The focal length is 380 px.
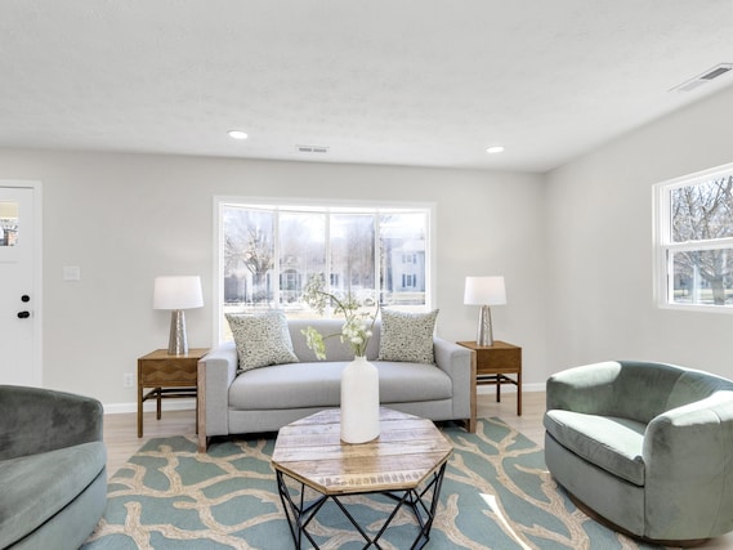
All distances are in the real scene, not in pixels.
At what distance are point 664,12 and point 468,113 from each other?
3.83 ft

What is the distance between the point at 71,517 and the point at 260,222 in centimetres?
280

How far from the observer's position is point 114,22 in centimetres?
169

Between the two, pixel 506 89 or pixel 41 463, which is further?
pixel 506 89

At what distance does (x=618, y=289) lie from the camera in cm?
334

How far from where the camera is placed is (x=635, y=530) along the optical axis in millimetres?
1758

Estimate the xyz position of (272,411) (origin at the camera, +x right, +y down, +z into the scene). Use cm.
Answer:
(-69, 100, 275)

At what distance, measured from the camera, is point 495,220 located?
4190 mm

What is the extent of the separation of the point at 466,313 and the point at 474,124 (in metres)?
1.98

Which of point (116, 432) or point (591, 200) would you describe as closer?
point (116, 432)

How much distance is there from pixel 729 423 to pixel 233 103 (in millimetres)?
3140

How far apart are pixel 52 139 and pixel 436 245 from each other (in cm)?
361

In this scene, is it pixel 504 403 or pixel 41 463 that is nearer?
pixel 41 463

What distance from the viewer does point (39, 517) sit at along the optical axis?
4.57ft

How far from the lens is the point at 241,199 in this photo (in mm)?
3682

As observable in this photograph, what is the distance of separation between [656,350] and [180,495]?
3434 mm

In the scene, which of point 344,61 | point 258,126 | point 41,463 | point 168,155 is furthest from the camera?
point 168,155

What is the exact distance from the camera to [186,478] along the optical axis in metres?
2.29

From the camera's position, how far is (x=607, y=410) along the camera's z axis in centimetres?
241

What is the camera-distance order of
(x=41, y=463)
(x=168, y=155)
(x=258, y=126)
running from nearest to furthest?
(x=41, y=463)
(x=258, y=126)
(x=168, y=155)

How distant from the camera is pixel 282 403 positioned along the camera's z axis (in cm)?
274

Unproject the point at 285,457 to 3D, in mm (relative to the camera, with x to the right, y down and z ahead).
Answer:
(-370, 829, 1711)

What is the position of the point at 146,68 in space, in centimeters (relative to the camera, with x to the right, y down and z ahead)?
(-123, -115, 207)
